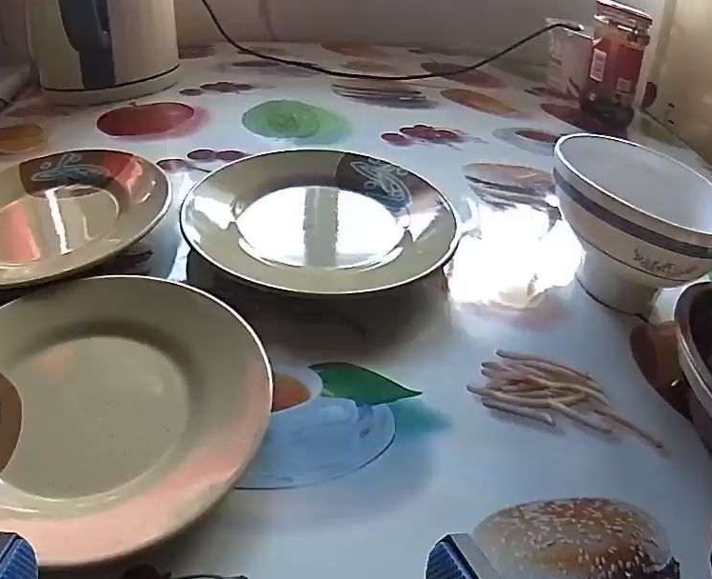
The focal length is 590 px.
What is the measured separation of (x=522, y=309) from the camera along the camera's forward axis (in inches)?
11.56

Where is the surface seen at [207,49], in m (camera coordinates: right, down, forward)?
(-0.169, -0.305, 0.674)

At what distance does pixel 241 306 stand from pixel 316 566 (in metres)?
0.134

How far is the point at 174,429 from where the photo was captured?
20.3 cm

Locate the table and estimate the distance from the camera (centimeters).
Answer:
(326,509), 18.9 centimeters

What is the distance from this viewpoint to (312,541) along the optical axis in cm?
17.8

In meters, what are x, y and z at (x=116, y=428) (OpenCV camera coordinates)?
(-0.089, 0.051, 0.201)

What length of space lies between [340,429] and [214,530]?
0.063m

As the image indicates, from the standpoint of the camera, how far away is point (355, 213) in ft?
1.083

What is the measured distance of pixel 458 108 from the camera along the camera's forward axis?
1.791 ft

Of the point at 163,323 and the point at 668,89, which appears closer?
the point at 163,323

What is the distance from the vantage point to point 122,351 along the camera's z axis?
233mm

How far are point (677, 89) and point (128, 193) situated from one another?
70.8 cm

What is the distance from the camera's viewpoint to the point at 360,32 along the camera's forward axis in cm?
73.1

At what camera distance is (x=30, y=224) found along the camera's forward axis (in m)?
0.303

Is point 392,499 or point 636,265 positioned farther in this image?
point 636,265

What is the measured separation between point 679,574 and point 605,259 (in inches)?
6.02
